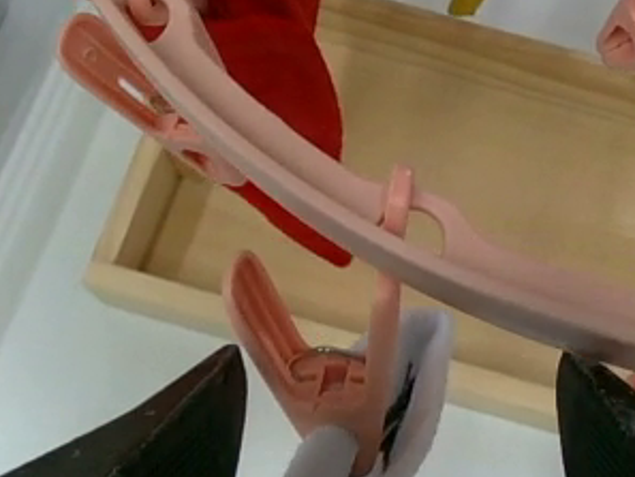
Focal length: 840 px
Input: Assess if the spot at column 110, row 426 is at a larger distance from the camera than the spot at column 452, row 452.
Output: no
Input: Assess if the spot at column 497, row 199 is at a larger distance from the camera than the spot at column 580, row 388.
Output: yes
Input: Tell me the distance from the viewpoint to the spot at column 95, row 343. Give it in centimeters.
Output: roughly 53.6 cm
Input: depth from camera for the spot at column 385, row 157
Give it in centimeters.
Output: roughly 56.4 cm
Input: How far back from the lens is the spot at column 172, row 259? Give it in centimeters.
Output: roughly 54.7 cm
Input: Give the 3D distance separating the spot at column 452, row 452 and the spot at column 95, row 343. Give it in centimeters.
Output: roughly 23.0 cm
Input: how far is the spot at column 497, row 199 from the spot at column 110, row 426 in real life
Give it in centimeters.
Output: roughly 46.9 cm
